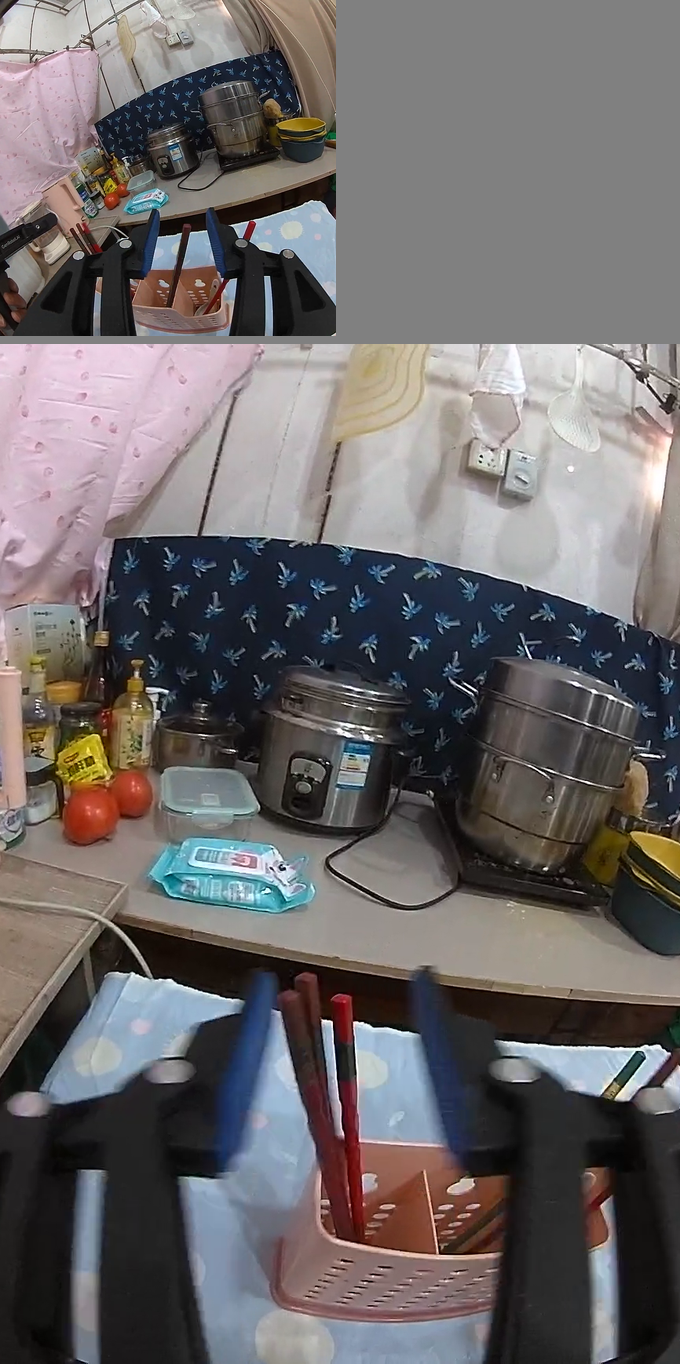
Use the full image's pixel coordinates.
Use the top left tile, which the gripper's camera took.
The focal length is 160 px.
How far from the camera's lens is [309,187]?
48.6cm

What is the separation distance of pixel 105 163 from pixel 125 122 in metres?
0.320

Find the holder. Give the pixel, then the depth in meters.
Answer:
(176,302), 0.159 meters

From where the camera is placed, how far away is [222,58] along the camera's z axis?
872 millimetres

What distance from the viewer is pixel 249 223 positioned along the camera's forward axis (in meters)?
0.149

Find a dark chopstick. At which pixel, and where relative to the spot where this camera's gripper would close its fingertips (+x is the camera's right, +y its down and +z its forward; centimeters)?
[178,263], offset (-0.2, 7.7, 4.7)

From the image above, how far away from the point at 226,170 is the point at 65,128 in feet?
3.321

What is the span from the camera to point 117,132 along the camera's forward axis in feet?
3.754

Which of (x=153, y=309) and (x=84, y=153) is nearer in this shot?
(x=153, y=309)

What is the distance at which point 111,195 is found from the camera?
78.9cm

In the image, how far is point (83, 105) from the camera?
1.003 m

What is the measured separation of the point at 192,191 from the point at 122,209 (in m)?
0.350

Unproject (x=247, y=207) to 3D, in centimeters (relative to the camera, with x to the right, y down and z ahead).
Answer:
(30.0, 15.1, 54.2)

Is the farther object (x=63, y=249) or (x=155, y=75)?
(x=155, y=75)

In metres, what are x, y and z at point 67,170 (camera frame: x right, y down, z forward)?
(-0.639, 0.011, 0.872)

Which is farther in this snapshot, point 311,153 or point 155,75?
point 155,75

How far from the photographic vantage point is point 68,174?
2.864 feet

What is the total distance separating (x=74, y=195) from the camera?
582mm

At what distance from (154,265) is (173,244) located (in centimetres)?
8.5
